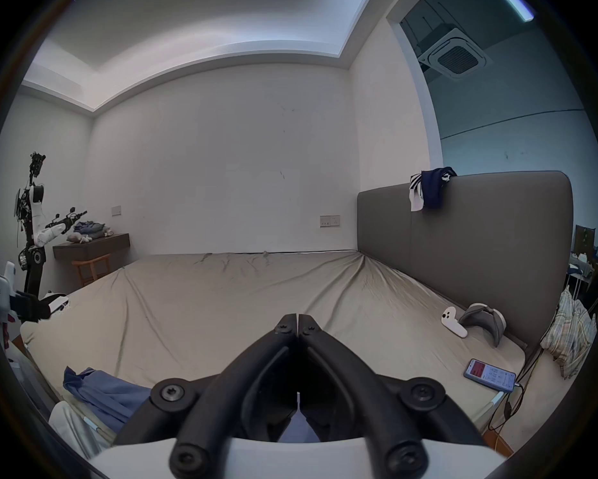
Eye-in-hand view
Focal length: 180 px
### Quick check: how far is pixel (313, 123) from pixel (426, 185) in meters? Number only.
1.19

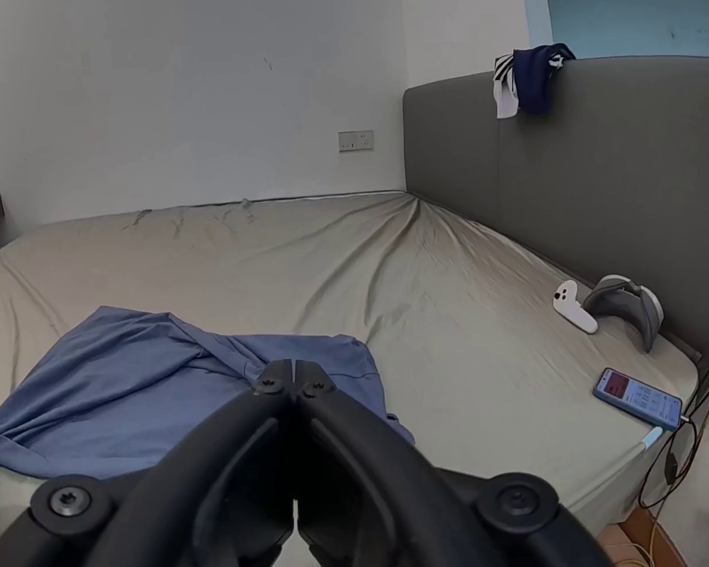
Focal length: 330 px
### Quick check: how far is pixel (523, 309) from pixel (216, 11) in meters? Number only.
1.60

